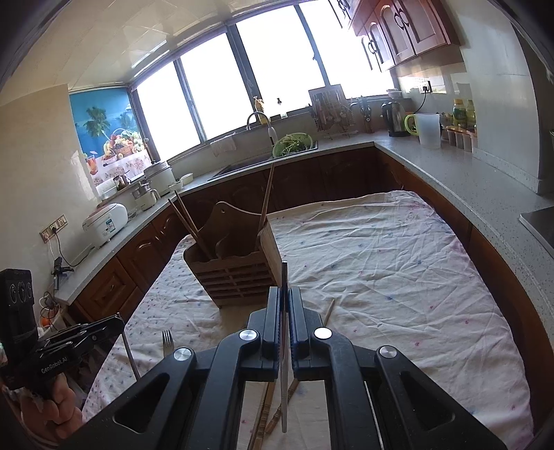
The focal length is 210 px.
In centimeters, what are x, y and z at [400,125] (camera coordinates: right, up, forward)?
(72.6, 68.3, 102.4)

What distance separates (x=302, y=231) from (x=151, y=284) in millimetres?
1081

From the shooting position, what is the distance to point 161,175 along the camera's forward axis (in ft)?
5.357

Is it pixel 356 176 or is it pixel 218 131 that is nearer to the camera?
pixel 356 176

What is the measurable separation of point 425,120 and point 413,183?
353 mm

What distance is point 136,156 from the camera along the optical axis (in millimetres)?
1796

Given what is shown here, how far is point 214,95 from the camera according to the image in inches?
66.43

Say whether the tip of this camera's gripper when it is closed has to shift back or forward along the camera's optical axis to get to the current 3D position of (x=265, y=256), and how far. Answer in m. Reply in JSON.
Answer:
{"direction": "forward", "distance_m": 0.186}

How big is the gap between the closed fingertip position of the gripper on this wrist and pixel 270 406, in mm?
198

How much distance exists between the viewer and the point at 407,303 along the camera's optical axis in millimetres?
277

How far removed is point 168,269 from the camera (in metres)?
0.602

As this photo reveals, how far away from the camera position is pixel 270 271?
13.04 inches

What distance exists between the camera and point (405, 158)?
26.76 inches

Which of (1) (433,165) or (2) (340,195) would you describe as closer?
(1) (433,165)

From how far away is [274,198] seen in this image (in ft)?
4.582

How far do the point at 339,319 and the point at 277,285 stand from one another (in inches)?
4.55

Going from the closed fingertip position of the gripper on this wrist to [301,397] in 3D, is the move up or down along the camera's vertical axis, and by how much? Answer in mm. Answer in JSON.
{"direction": "down", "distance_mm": 166}

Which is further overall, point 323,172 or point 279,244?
point 323,172

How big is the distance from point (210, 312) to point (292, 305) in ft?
1.150

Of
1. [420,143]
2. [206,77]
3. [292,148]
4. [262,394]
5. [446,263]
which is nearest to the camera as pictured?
[262,394]

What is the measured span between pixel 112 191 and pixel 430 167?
83.84 inches

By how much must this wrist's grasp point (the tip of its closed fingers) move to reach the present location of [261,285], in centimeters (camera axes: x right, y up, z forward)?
(-3.5, -4.3, 22.2)

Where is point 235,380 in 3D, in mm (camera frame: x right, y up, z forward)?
(-15, -46, 56)

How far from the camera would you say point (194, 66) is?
1.512 meters

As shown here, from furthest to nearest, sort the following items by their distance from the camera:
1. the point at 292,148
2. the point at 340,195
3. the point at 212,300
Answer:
the point at 292,148
the point at 340,195
the point at 212,300

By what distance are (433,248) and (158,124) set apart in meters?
2.640

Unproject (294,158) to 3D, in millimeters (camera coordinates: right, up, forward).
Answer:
(79, 478, 1218)
